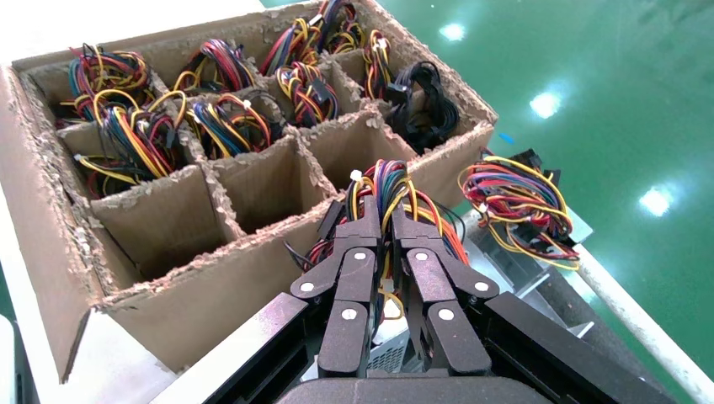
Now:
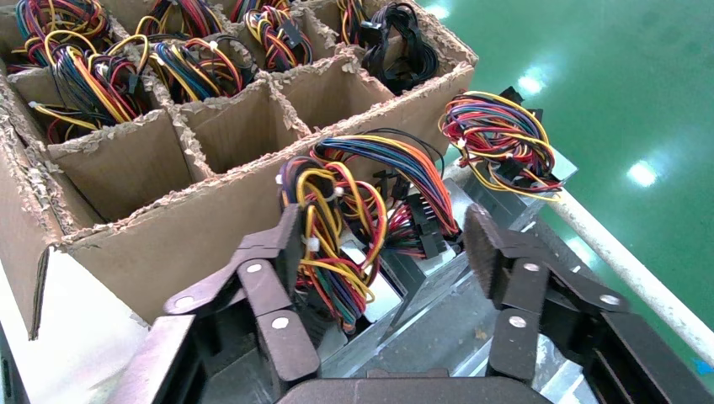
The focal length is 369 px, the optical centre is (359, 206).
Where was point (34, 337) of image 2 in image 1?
[64, 382]
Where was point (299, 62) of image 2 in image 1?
[325, 116]
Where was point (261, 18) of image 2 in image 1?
[292, 77]
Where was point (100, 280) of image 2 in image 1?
[133, 335]
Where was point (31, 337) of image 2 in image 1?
[62, 381]
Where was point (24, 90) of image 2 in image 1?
[71, 143]
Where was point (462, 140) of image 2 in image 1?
[484, 206]
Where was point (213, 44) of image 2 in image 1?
[246, 103]
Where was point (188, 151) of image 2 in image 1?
[219, 208]
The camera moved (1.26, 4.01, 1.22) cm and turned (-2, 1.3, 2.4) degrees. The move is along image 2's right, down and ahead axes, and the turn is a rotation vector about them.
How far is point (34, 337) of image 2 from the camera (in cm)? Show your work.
Same point in image 1: (64, 382)
Lens distortion: small
With the camera's turn undone = (64, 382) rotated by (2, -1.3, -2.4) degrees = (63, 382)
Disparity in y = 382 - 337 = 45 px
Pixels from centre = 382 - 206 = 176 px
Depth = (focal length * move down - pixels from centre * move ahead) / disparity = (369 * 4.01 - 176 * 1.22) / 45 = (1479.69 - 214.72) / 45 = 1264.97 / 45 = 28.1 cm
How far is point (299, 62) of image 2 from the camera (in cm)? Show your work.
Same point in image 1: (325, 116)
Lens distortion: small
With the camera's turn undone = (325, 116) rotated by (2, -1.3, -2.4) degrees = (312, 104)
Disparity in y = 104 - 62 = 42 px
Pixels from centre = 104 - 206 = -102 px
Depth = (focal length * move down - pixels from centre * move ahead) / disparity = (369 * 4.01 - (-102) * 1.22) / 42 = (1479.69 - (-124.44)) / 42 = 1604.13 / 42 = 38.2 cm
